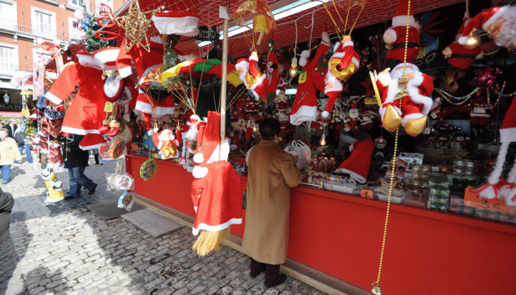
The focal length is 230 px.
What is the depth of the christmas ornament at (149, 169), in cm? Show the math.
Endpoints: (148, 159), (148, 179)
Actual size ≈ 33.7 cm
Apparent size = 179 - 159 = 20 px
Distance from the camera = focal length * actual size / apparent size = 230 * 33.7 / 20 = 387.6 cm
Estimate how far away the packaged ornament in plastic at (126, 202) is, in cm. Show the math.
Endpoints: (127, 191), (127, 210)
Actual size ≈ 32.8 cm
Apparent size = 210 - 191 = 19 px
Distance from the camera = focal length * actual size / apparent size = 230 * 32.8 / 19 = 397.1 cm
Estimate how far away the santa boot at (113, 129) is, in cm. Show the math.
Endpoints: (113, 119), (113, 136)
Actual size ≈ 25.2 cm
Apparent size = 136 - 119 = 17 px
Distance from the camera = focal length * actual size / apparent size = 230 * 25.2 / 17 = 340.9 cm
